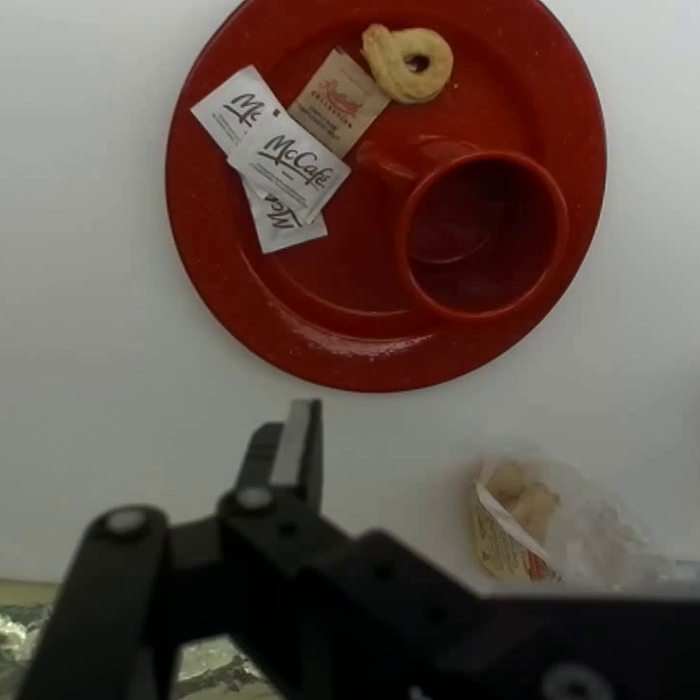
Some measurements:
is the brown packet at (336, 101) more than 0.8 in across
True or false?
true

If the round glossy red plate at (215, 266) were picked up and set down at the red mug at (480, 238), which way would it have moved across the image: left or right?
right

In image coordinates, is the round glossy red plate at (215, 266) located right or left of the brown packet at (336, 101)?
left

In this photo, which way must the red mug at (480, 238) travel vertically to reach the brown packet at (336, 101): up or down?
up

To get the brown packet at (336, 101) to the round glossy red plate at (215, 266), which way does it have to go in the frame: down or up?
down

